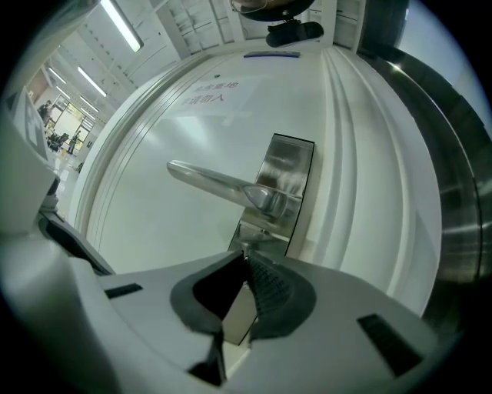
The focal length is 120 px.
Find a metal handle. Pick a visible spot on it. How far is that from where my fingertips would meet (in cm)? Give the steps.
Where the fingertips would meet: at (239, 250), depth ≈ 10.7 cm
Metal handle: at (270, 202), depth ≈ 9.2 cm
Ahead = object depth − fingertip depth = 9.2 − 10.7 = -1.5 cm
Right of the fingertips ≈ 2.6 cm
Down from the fingertips ≈ -4.8 cm
Distance = √(ahead² + right² + down²) = √((-1.5)² + 2.6² + (-4.8)²) = 5.7 cm
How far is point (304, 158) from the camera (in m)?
0.155
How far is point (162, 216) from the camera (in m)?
0.183
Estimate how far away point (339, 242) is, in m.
0.092
